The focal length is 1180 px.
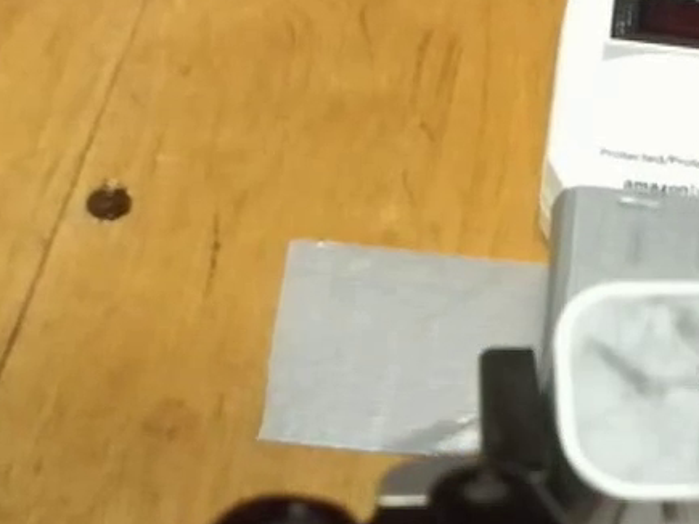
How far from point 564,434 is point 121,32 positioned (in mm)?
189

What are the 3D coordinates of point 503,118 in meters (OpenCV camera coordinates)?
(0.036, -0.033, 0.272)

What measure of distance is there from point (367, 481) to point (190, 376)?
4.2cm

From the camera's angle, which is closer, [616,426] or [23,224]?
[616,426]

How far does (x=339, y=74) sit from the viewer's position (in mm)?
283

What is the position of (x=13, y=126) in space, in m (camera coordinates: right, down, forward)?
(-0.073, -0.029, 0.279)

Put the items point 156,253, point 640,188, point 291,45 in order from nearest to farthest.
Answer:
point 640,188
point 156,253
point 291,45

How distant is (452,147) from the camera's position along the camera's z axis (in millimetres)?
268

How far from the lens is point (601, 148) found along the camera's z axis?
0.752 feet

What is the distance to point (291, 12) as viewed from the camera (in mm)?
295

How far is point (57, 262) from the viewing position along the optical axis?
257 mm

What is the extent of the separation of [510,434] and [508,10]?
171 millimetres

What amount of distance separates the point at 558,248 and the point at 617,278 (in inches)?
0.52

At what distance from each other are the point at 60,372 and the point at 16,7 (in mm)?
103

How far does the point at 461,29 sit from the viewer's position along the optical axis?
0.946ft

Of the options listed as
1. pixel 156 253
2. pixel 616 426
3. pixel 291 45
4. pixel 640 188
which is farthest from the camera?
pixel 291 45

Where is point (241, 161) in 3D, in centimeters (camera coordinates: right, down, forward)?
(-2.3, -2.2, 26.9)

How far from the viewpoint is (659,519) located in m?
0.14

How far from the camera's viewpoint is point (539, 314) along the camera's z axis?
24.2 centimetres

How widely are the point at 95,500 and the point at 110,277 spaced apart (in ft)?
0.17

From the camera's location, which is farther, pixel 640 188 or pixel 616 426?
pixel 640 188

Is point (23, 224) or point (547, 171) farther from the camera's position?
point (23, 224)

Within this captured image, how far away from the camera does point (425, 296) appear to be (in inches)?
9.69
